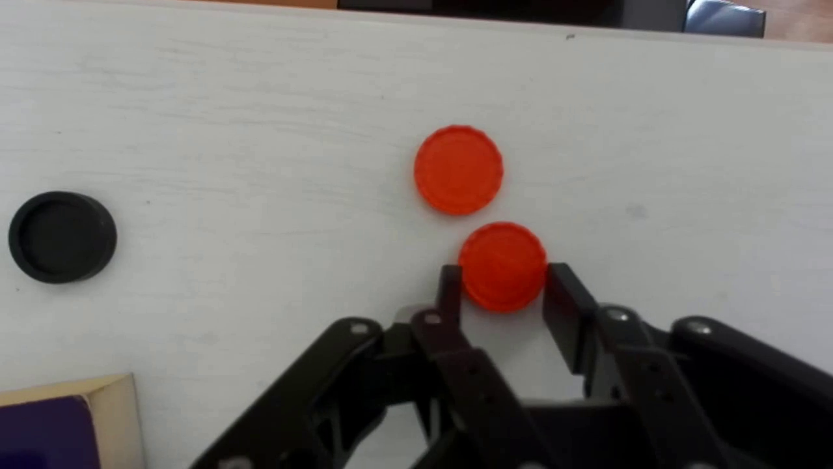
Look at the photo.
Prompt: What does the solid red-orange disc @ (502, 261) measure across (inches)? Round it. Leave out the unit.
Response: 1

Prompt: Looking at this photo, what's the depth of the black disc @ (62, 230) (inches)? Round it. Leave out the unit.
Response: 6

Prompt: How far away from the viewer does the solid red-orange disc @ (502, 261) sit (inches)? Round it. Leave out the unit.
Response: 7

